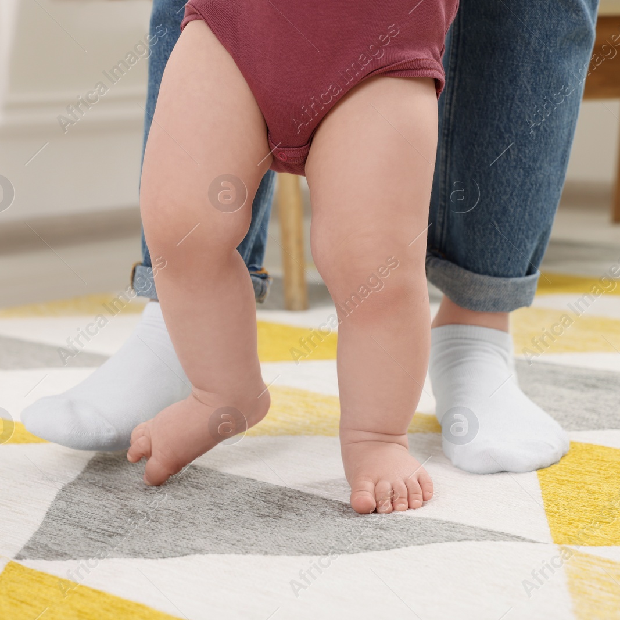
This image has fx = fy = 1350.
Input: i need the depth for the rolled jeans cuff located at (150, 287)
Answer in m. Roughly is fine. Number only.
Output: 1.3
